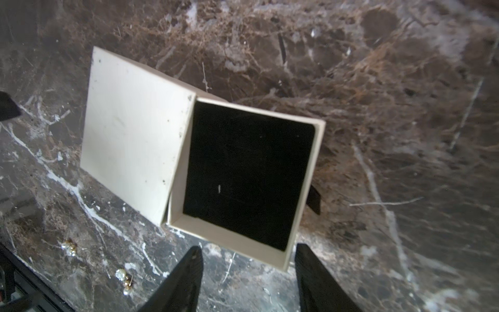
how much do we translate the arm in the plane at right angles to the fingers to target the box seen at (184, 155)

The move is 38 mm to the left and 43 mm up.

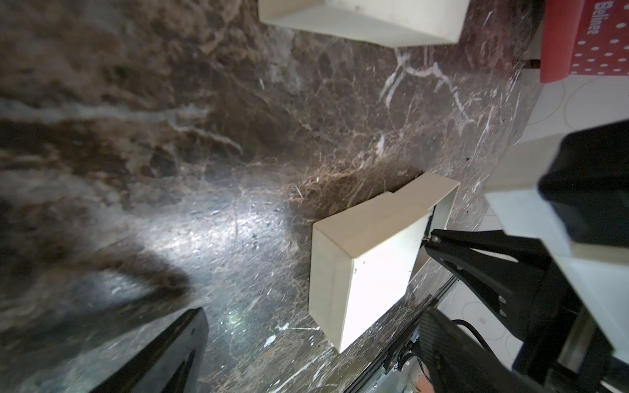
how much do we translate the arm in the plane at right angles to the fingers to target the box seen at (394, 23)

The move is 27 mm to the right and 103 mm up.

